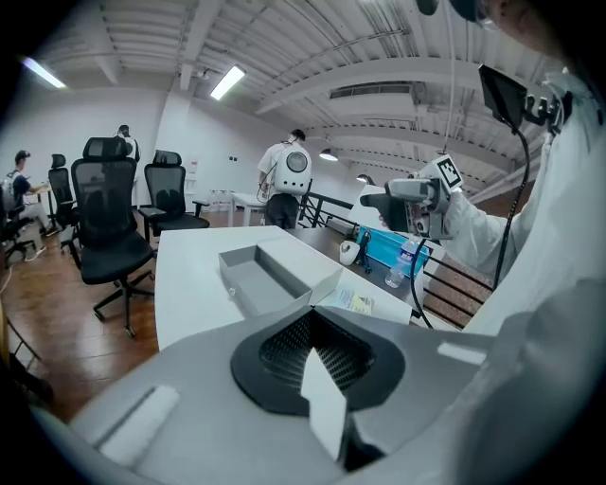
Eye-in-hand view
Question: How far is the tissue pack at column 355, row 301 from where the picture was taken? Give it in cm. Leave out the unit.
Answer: 40.1

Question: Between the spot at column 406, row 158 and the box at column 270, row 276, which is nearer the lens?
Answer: box at column 270, row 276

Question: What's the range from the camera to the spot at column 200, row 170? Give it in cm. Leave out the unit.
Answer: 246.8

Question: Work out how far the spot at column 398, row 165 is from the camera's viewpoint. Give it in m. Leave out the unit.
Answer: 3.694

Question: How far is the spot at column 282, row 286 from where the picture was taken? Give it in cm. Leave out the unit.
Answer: 37.4

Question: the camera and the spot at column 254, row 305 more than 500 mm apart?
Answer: No.

